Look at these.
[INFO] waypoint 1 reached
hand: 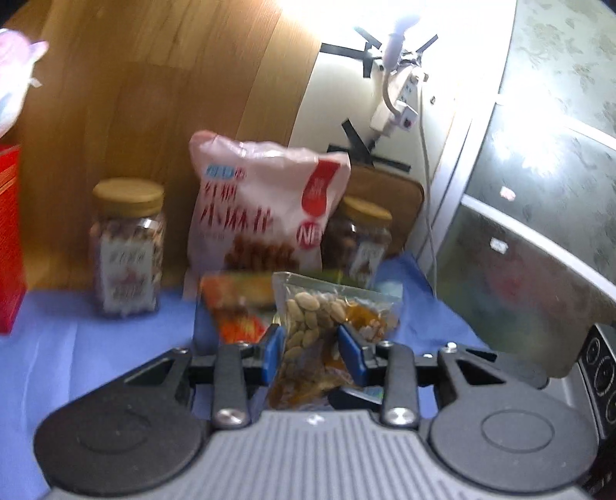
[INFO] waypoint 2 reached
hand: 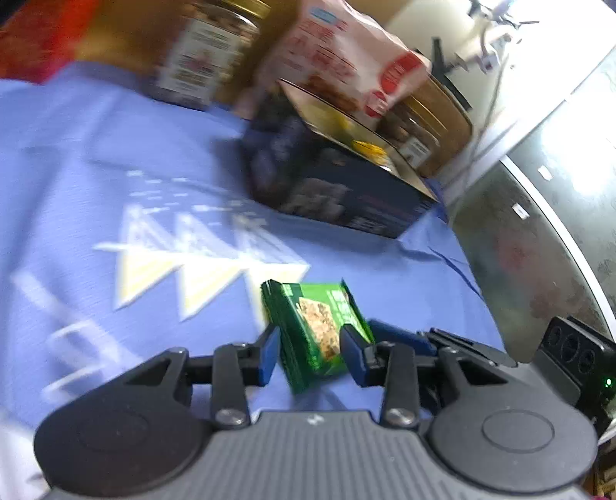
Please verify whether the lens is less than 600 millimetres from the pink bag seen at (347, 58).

Yes

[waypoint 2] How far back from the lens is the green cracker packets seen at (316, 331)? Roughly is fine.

161 millimetres or so.

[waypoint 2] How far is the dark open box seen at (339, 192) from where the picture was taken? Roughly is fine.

It's roughly 252 millimetres from the lens.

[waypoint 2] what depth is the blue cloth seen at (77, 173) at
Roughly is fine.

Around 130 millimetres.

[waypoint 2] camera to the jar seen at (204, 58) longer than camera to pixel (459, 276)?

No

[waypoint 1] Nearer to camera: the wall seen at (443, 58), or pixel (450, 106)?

The wall seen at (443, 58) is in front.

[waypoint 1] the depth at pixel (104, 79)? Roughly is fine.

About 220 millimetres.

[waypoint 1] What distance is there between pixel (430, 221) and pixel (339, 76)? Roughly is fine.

Best guess: 423 millimetres.

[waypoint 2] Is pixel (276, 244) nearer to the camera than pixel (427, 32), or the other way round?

Pixel (276, 244), it seems.

